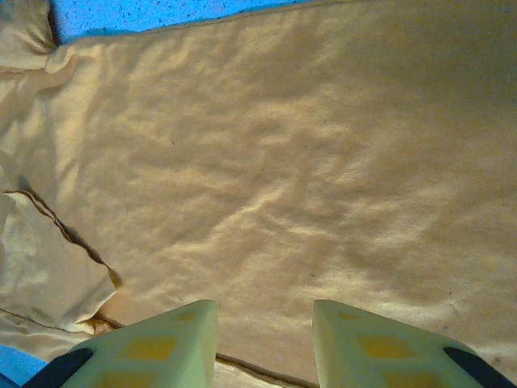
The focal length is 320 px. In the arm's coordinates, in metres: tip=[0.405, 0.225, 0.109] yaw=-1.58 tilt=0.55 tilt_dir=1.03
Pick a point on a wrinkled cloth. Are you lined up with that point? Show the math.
Wrinkled cloth: at (282, 162)
Going straight down, the gripper lands at: (342, 230)
Error right in the image ~ -0.035 m
Error up in the image ~ 0.037 m
Image right, in the arm's axes = (cos(yaw), sin(yaw)) = (cos(-1.58), sin(-1.58)) = (-0.009, -1.000)
Image up, in the arm's axes = (-sin(yaw), cos(yaw)) = (1.000, -0.009)
Move = error right * image right + error up * image up = -0.035 * (-0.009, -1.000) + 0.037 * (1.000, -0.009) = (0.037, 0.035) m
New position = tip + move = (0.405, 0.225) + (0.037, 0.035) = (0.442, 0.260) m
Length of the move = sqrt(0.037**2 + 0.035**2) = 0.051 m
Lined up (within 0.02 m)? 0.051 >= 0.02, so no
